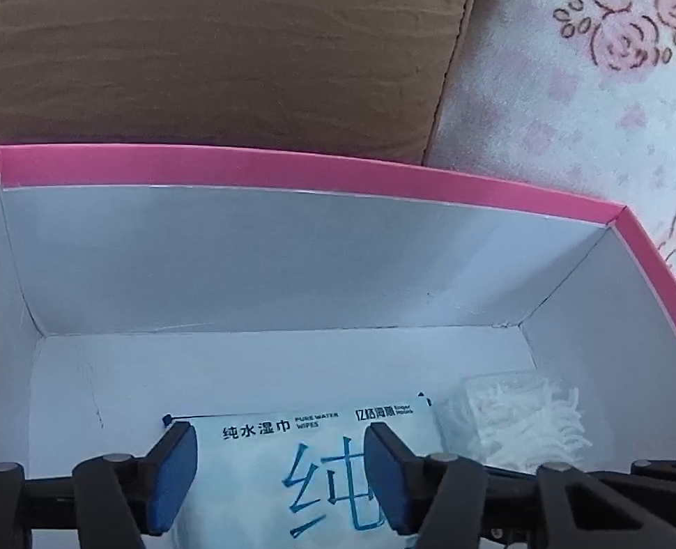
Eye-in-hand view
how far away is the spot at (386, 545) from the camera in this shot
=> 181 millimeters
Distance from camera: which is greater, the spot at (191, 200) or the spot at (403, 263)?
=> the spot at (403, 263)
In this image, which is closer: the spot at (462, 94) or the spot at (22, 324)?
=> the spot at (22, 324)
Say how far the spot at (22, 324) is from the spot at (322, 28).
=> 161 millimeters
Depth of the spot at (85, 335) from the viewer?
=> 217 millimeters
